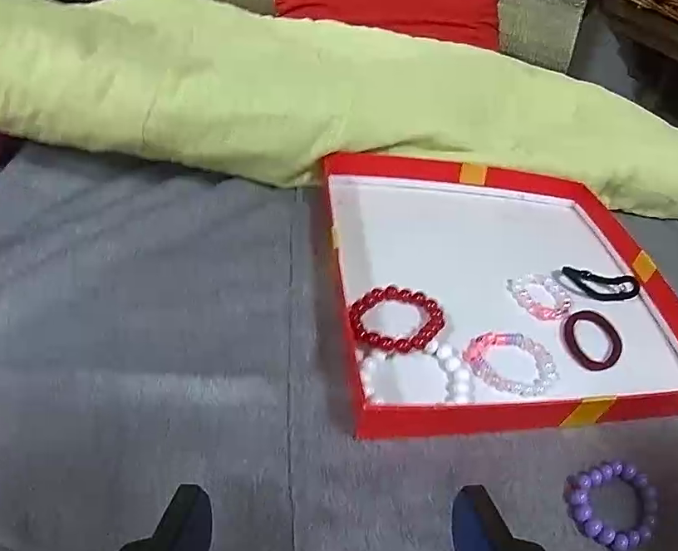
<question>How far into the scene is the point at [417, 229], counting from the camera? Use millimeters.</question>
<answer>409 mm</answer>
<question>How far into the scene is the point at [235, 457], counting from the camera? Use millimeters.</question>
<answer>240 mm</answer>
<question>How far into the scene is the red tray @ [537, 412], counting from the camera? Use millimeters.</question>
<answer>257 mm</answer>
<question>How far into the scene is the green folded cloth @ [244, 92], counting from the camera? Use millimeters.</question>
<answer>395 mm</answer>
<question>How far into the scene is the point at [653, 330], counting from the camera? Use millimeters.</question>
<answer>349 mm</answer>
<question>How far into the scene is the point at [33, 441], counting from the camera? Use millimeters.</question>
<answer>228 mm</answer>
